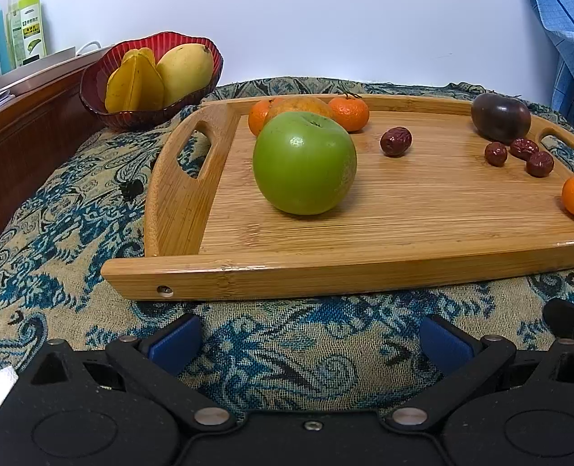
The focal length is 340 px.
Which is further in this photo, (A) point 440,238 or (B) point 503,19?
(B) point 503,19

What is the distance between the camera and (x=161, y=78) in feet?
1.25

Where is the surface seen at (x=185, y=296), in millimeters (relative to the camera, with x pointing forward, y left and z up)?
(160, 50, -31)

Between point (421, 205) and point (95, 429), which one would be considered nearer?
point (95, 429)

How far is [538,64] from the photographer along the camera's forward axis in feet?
1.87

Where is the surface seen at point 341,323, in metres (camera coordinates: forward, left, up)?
(0.154, -0.025, -0.043)

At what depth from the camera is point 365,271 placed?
0.15 meters

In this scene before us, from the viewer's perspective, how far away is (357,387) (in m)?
0.13

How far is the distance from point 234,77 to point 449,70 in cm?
46.4

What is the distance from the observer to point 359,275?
15.1cm

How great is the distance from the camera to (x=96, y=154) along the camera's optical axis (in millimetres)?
368

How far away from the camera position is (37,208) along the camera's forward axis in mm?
284

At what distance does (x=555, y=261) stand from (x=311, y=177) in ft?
0.50

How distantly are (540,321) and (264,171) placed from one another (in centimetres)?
17.4

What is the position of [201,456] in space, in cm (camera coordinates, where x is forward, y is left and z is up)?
(4.9, 1.6, -3.9)

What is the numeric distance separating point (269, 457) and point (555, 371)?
78mm

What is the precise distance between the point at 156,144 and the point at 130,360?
29.2 centimetres

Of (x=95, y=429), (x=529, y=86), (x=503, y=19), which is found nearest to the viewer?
(x=95, y=429)

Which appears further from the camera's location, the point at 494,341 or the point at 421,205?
the point at 421,205

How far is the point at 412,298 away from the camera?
16.4 cm

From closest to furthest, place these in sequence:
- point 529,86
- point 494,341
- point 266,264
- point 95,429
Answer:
point 95,429 < point 494,341 < point 266,264 < point 529,86

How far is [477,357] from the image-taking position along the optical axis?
7.6cm
